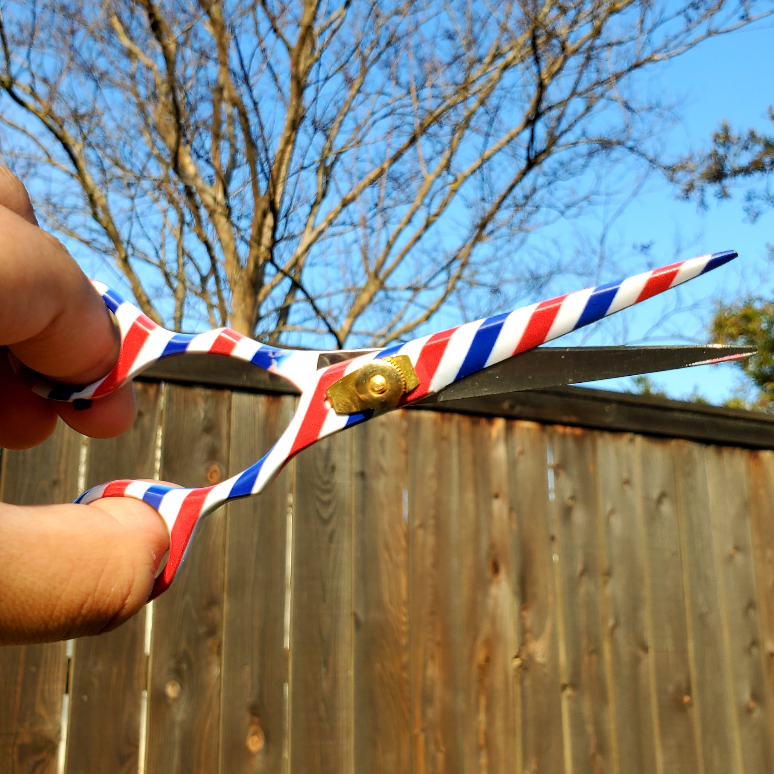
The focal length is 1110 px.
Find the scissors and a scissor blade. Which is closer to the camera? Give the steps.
Scissors: at (372, 380), depth ≈ 23.5 cm
Scissor blade: at (580, 367), depth ≈ 26.9 cm
Compare the depths: 23.5 < 26.9
Closer to the camera: scissors
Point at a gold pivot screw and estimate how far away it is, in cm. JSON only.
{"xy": [374, 385], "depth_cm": 23.4}
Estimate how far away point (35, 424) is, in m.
0.248
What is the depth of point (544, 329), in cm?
22.5
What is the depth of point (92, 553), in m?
0.199
